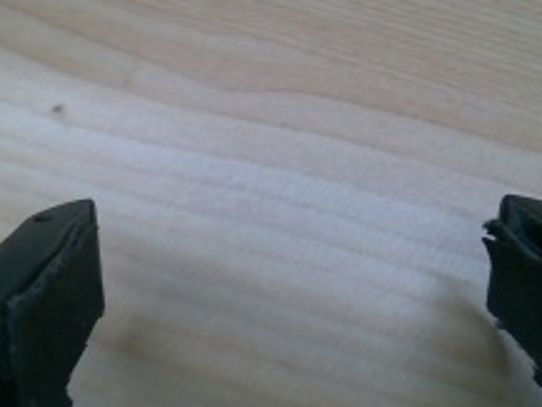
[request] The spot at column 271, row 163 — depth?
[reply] 126 mm.
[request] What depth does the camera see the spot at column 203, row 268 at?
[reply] 115 mm.
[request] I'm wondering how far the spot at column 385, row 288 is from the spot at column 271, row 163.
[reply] 38 mm.
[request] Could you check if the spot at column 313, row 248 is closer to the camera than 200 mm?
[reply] Yes.
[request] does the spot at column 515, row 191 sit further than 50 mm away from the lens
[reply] Yes.
